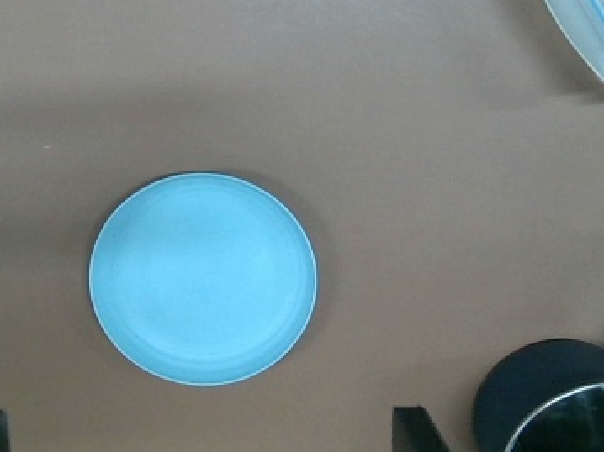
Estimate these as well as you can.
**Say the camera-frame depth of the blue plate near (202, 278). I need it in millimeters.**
About 594 millimetres.

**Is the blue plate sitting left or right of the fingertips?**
Left.

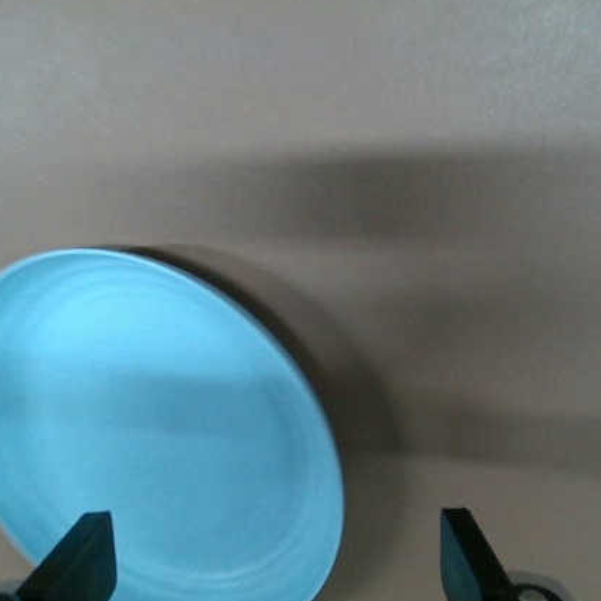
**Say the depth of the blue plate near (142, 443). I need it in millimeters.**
About 273 millimetres.

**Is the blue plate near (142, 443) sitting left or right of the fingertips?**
Left.

